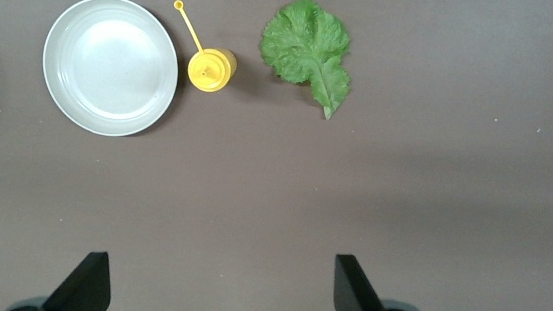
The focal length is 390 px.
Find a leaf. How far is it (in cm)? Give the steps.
Location: (304, 44)
Endpoints: (274, 17), (350, 83)
Apparent size = √((350 − 274)² + (83 − 17)²) = 101 px
Physical size ≈ 14.4 cm
Distance = focal length × physical size / apparent size = 390 × 14.4 / 101 = 55.6 cm
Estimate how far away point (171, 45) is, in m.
0.54
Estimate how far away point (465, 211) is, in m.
0.59
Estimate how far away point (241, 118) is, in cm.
57.9
